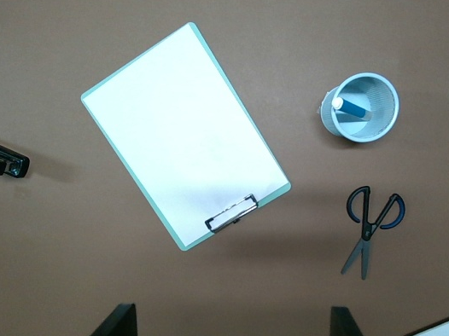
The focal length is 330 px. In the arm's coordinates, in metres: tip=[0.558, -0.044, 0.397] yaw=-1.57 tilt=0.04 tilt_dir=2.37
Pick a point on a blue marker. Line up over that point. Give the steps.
Blue marker: pixel (352, 107)
Where the gripper would land: (255, 196)
Error right in the picture ≈ 0.136 m
Error up in the picture ≈ 0.134 m
Picture right, in the arm's axes = (cos(yaw), sin(yaw)) = (cos(-1.57), sin(-1.57)) = (0.001, -1.000)
Picture up, in the arm's axes = (-sin(yaw), cos(yaw)) = (1.000, 0.001)
Move = error right · picture right + error up · picture up = 0.136 · (0.001, -1.000) + 0.134 · (1.000, 0.001) = (0.134, -0.136) m
New position = tip + move = (0.558, -0.044) + (0.134, -0.136) = (0.692, -0.180) m
Length of the move = √(0.134² + (-0.136)²) = 0.191 m
Already lined up (within 0.02 m)? 0.191 ≥ 0.02, so no
